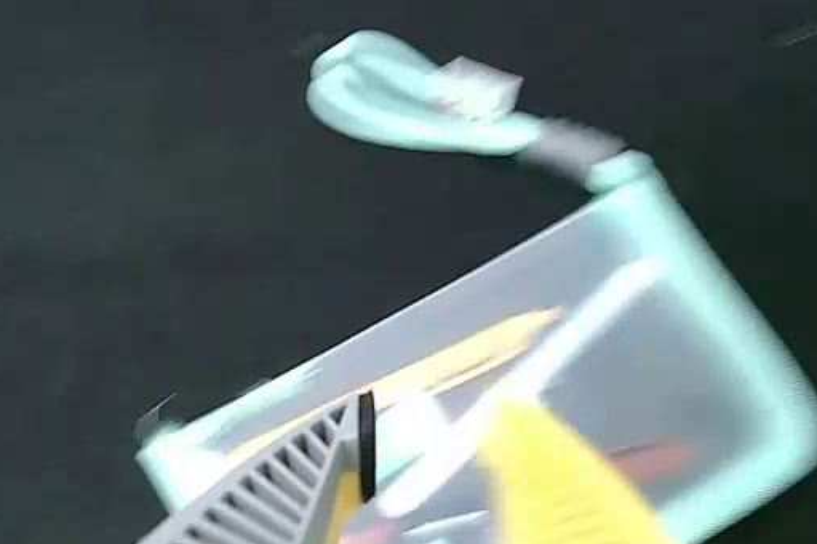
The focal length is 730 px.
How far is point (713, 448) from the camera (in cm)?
26.3
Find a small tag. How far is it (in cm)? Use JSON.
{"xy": [480, 90], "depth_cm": 29.9}
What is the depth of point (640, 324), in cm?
27.5
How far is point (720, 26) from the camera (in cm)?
30.9
